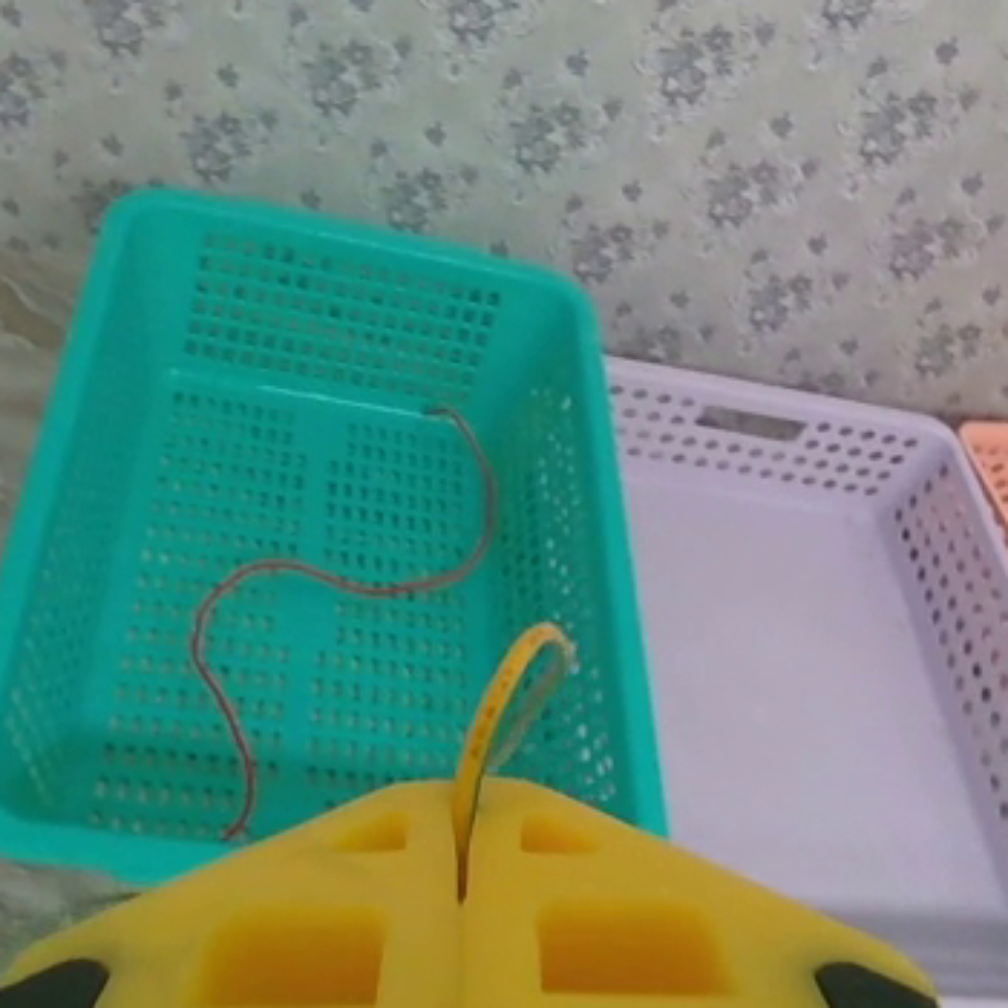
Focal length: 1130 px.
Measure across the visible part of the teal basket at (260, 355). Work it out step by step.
Actual span ≈ 27.0 cm
Edge pixels: (6, 551), (616, 489)
Span in pixels = √((616 − 6)² + (551 − 489)²) = 613 px
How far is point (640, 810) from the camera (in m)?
0.431
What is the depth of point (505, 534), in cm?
61.3
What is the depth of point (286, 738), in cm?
52.0
